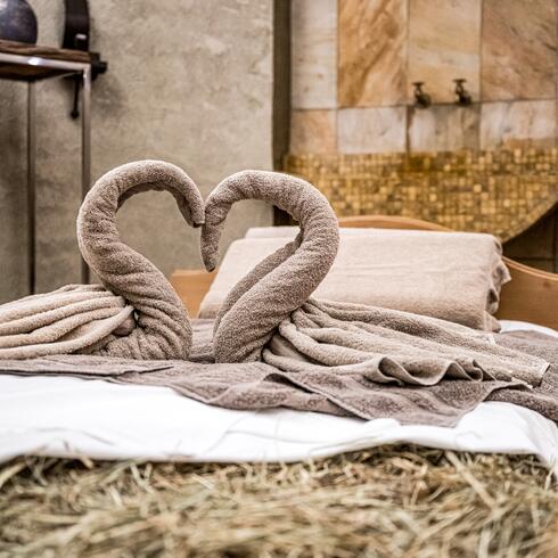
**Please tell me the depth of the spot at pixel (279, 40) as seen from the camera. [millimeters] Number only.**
4630

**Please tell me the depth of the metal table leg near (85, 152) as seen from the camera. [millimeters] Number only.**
4000

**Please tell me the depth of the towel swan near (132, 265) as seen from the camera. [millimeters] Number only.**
2604

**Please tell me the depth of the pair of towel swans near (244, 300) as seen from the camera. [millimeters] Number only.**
2563

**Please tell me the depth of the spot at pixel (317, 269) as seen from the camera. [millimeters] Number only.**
2568

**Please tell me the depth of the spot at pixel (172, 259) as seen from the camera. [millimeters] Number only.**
4485

